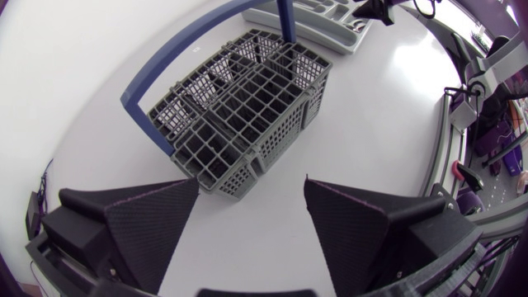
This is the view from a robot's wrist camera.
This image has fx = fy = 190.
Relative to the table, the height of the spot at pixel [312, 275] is 0 mm.
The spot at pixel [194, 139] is 118 mm above the table.
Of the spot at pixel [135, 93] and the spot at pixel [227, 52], the spot at pixel [135, 93] is higher.
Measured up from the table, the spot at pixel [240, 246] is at 0 mm.
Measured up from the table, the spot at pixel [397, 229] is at 242 mm.
